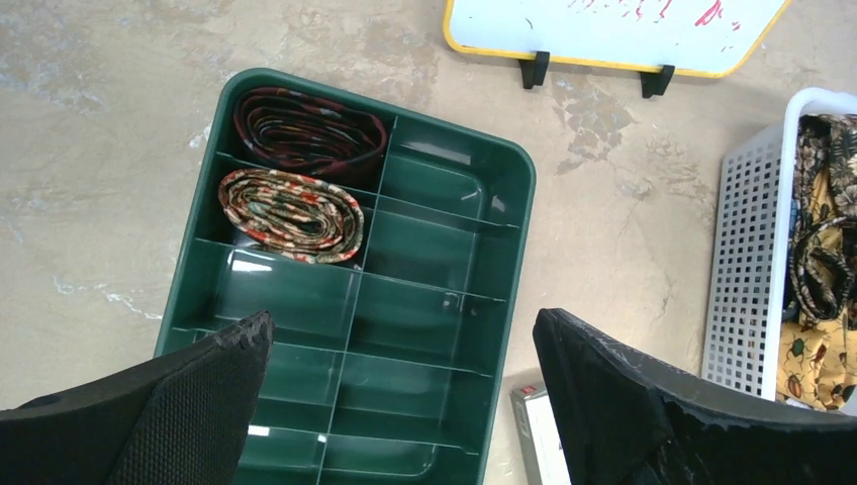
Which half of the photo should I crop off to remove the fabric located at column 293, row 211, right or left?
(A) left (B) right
(A) left
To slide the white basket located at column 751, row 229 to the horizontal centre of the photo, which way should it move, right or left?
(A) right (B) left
(B) left
